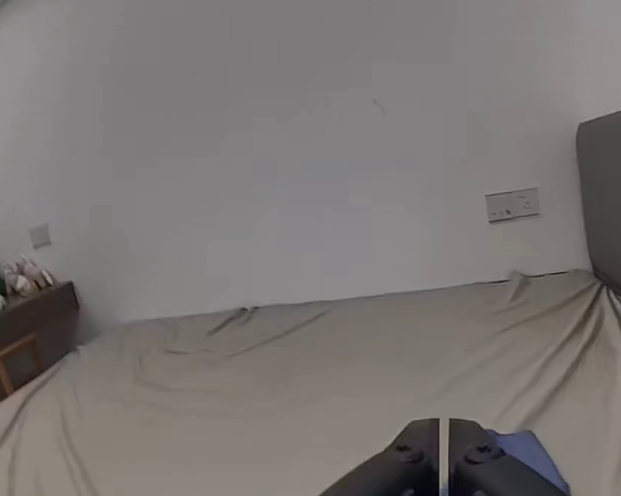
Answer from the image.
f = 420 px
The point at (210, 347) is how far from the camera? (Unit: meters) Answer in JSON.
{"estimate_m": 1.32}
Find the difference in distance from the camera, the point at (391, 289) versus the point at (128, 374). (Unit: meters) Answer in JSON.
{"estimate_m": 0.23}
Depth estimate for the point at (152, 182), please. (Unit: meters) Answer in JSON.
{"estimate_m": 1.68}
